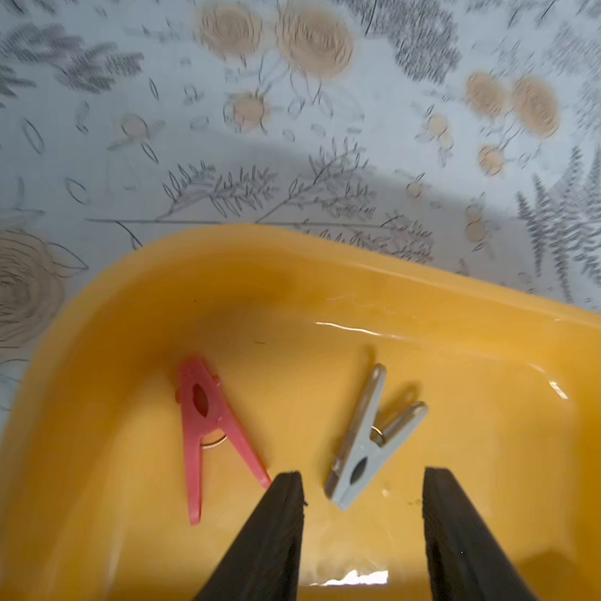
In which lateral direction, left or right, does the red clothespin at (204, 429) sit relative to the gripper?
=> left
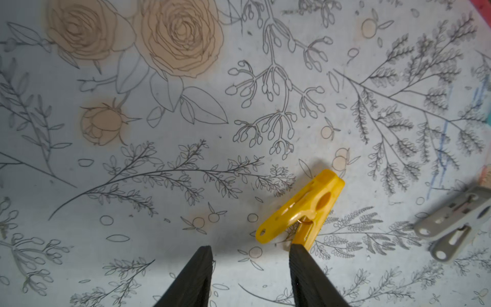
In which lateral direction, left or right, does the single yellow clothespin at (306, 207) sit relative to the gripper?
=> right
